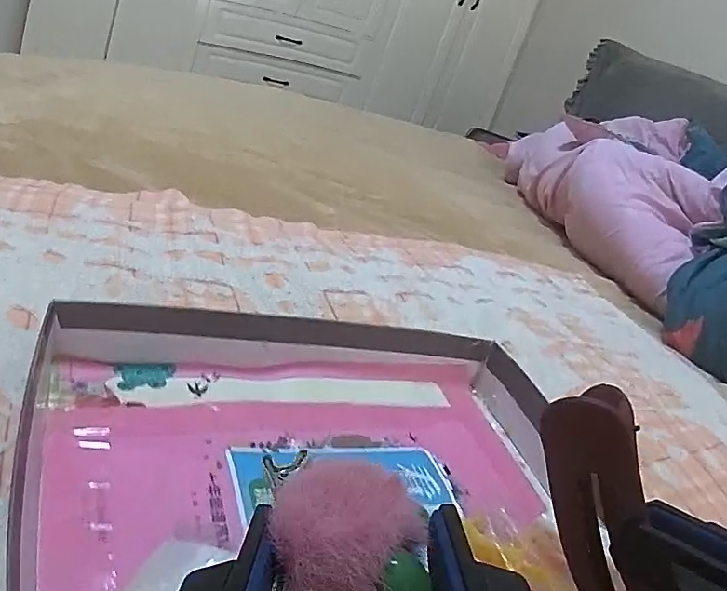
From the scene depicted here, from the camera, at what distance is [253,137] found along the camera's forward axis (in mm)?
958

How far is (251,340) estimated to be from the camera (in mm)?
342

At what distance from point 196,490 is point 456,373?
21.8 cm

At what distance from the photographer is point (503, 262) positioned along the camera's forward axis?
73.5 cm

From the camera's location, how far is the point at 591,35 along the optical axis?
2.38 metres

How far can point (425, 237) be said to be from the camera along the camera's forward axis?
732 mm

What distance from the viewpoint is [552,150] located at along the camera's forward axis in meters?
1.19

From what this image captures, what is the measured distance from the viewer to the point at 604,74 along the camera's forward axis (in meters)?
2.04

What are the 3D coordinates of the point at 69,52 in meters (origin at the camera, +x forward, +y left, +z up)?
(2.137, 1.265, 1.122)

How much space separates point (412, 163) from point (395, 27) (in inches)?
68.62

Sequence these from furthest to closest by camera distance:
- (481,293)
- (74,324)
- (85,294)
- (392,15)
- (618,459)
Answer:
(392,15) > (481,293) > (85,294) > (74,324) > (618,459)

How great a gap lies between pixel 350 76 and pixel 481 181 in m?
1.62

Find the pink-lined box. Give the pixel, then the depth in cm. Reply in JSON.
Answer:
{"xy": [261, 334], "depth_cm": 34.3}

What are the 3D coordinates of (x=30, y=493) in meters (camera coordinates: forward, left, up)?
(0.194, 0.136, -0.076)

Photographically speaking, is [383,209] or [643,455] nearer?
[643,455]

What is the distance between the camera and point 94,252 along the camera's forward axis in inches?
16.12

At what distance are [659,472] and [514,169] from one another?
1183 mm

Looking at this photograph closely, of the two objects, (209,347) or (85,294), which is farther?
(85,294)
